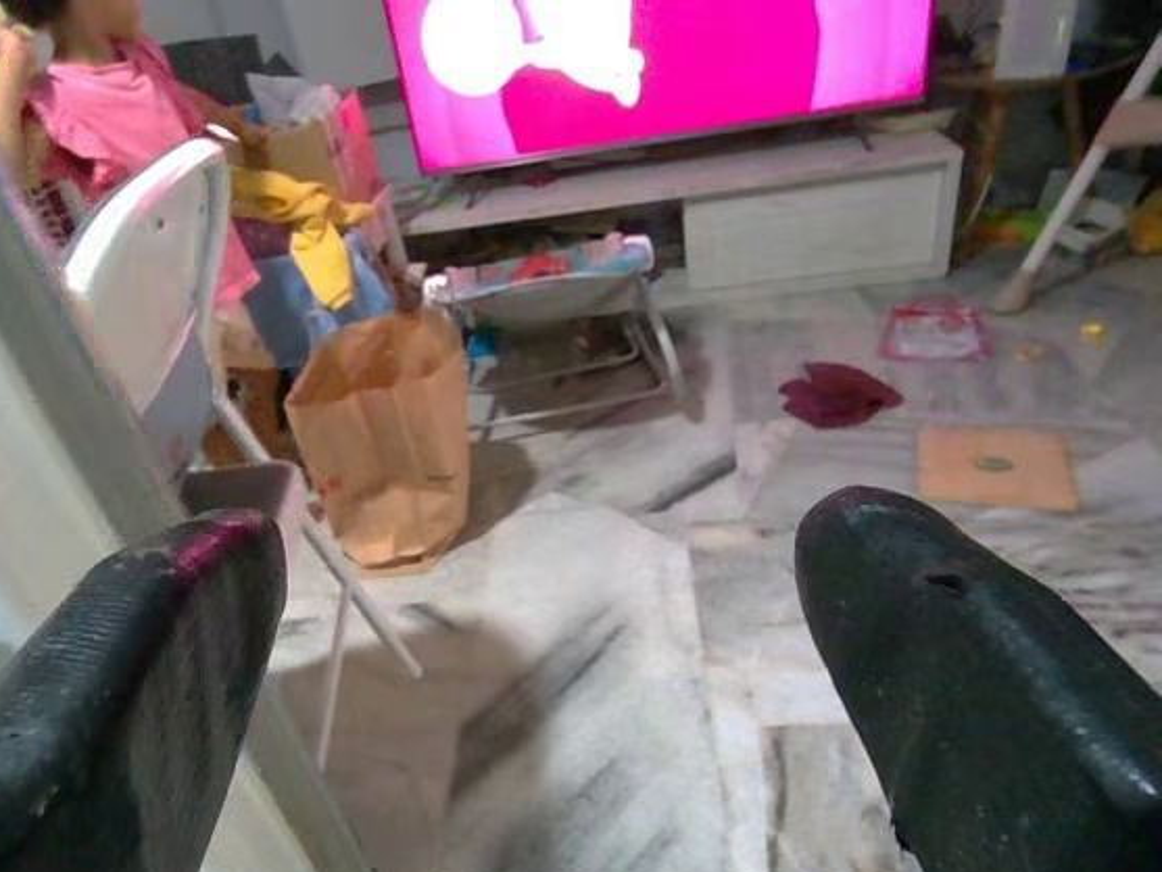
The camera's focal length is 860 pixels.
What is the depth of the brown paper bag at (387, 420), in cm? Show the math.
True size ≈ 40.5 cm
Opposite edges: (355, 323), (433, 557)
Apparent size = √((433 − 355)² + (557 − 323)²) = 247 px
Distance from the camera = focal length × true size ÷ apparent size = 860 × 40.5 ÷ 247 = 141.0 cm
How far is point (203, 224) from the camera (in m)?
0.784
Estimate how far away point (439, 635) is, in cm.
127.0
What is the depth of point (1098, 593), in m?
1.114
